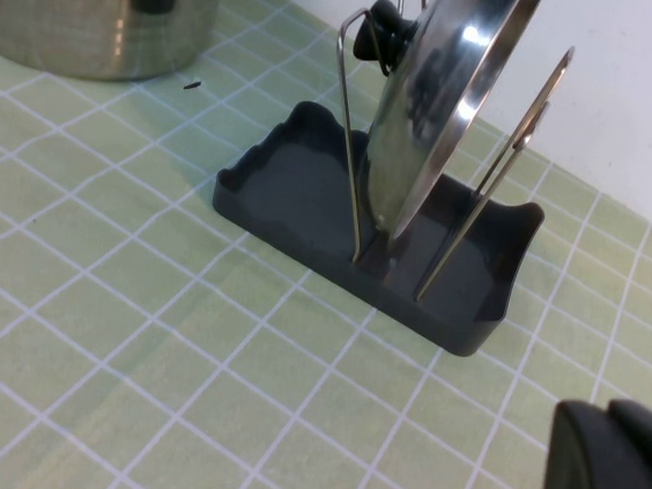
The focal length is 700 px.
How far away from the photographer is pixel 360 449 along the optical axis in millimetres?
377

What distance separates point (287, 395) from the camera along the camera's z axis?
0.386 metres

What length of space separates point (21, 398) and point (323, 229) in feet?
0.731

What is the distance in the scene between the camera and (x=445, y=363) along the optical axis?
1.432 ft

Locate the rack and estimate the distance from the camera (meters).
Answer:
[293,192], 0.502 meters

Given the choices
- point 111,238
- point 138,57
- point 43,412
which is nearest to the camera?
point 43,412

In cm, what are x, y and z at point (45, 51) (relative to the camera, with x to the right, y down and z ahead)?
(-19.8, -13.6, 50.2)

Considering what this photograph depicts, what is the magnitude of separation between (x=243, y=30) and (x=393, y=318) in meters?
0.327

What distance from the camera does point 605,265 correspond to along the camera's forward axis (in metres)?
0.556

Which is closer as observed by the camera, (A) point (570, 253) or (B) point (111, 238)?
(B) point (111, 238)

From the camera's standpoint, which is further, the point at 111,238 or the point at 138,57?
the point at 138,57

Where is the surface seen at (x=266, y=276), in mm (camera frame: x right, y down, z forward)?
(-38, 20, 440)

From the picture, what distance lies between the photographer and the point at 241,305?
418 millimetres

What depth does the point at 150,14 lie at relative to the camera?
0.504 meters

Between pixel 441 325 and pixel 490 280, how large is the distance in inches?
3.43

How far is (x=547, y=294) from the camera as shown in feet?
1.679

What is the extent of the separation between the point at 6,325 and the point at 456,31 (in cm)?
26.6

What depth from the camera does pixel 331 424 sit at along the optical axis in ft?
1.251
